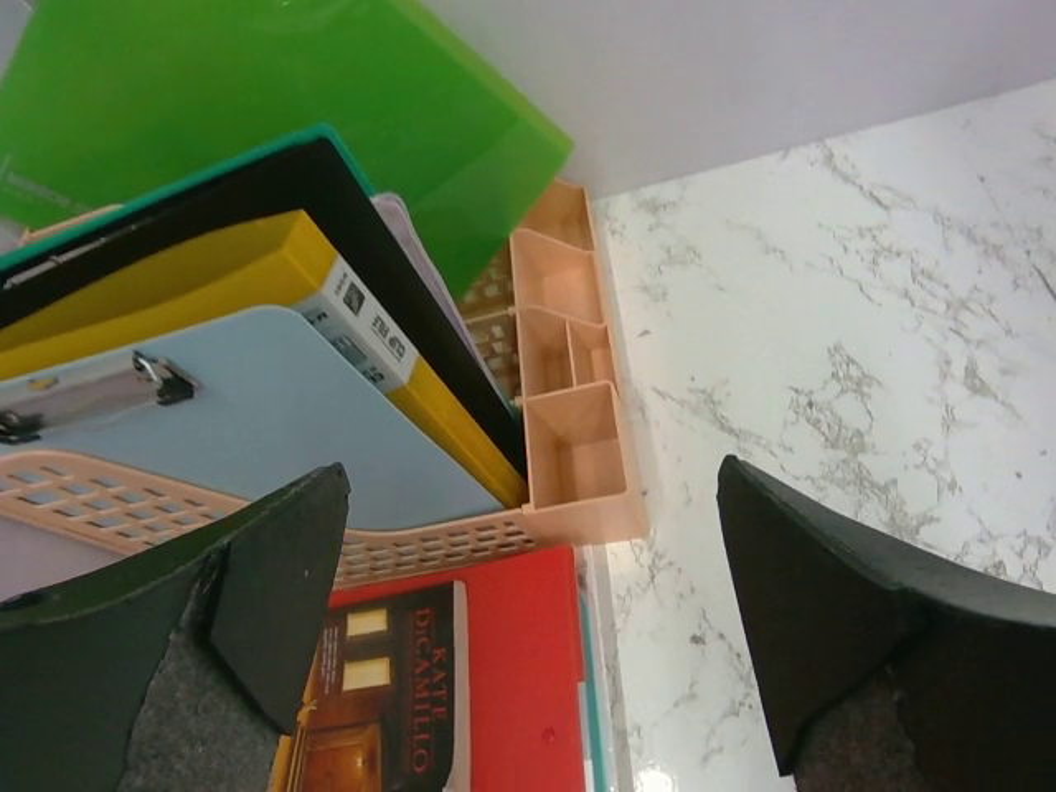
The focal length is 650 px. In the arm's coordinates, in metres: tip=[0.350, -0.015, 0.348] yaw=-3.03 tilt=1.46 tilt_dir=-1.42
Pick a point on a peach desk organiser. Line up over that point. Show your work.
Peach desk organiser: at (578, 446)
Spot straight below the gripper: (688, 691)
Offset right in the picture: about -0.062 m
Offset up in the picture: about 0.180 m
Picture right, in the arm's axes = (cos(yaw), sin(yaw)) = (cos(-3.03), sin(-3.03)) = (-0.994, -0.111)
Picture up, in the arm's axes = (-sin(yaw), cos(yaw)) = (0.111, -0.994)
Move = offset right * picture right + offset up * picture up = -0.062 * (-0.994, -0.111) + 0.180 * (0.111, -0.994) = (0.082, -0.172) m
Target = tip + move = (0.350, -0.015) + (0.082, -0.172) = (0.432, -0.187) m
Distance to move = sqrt(0.082^2 + (-0.172)^2) = 0.191 m
Lined up before the move (within 0.02 m)? 0.191 >= 0.02, so no
